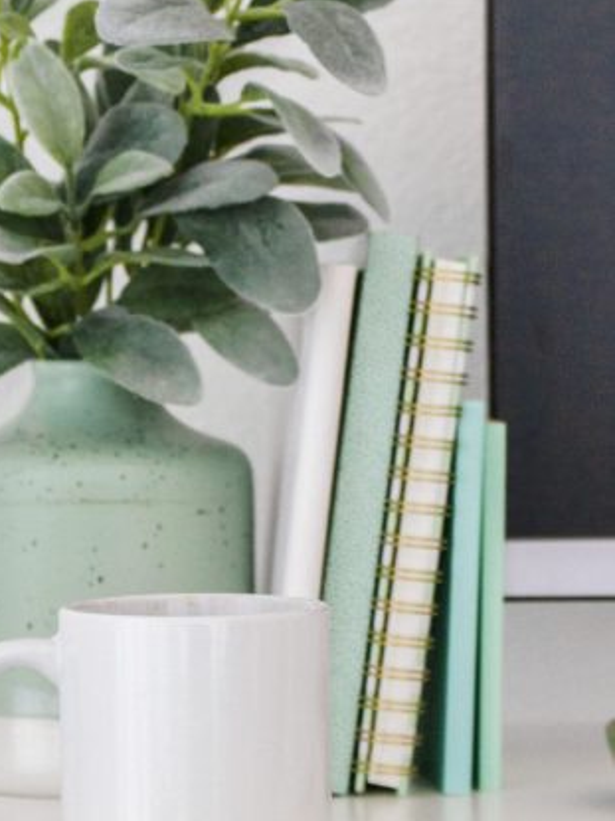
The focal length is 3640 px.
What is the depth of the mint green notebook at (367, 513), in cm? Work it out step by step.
Opposite edges: (402, 237), (332, 792)
Real span ≈ 23.0 cm
Span in the image = √((402 - 332)² + (792 - 237)²) = 559 px
Depth = focal length · real span / span in the image = 3640 · 23.0 / 559 = 149.8 cm
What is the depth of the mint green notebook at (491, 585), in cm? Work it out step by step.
Opposite edges: (493, 421), (488, 793)
Real span ≈ 15.4 cm
Span in the image = √((493 - 488)² + (793 - 421)²) = 372 px
Depth = focal length · real span / span in the image = 3640 · 15.4 / 372 = 150.7 cm
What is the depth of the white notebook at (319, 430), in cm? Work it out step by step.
Opposite edges: (332, 262), (292, 597)
Real span ≈ 13.8 cm
Span in the image = √((332 - 292)² + (597 - 262)²) = 337 px
Depth = focal length · real span / span in the image = 3640 · 13.8 / 337 = 149.1 cm
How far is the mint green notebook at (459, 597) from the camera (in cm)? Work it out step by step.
Opposite edges: (466, 401), (451, 795)
Real span ≈ 16.3 cm
Span in the image = √((466 - 451)² + (795 - 401)²) = 394 px
Depth = focal length · real span / span in the image = 3640 · 16.3 / 394 = 150.6 cm
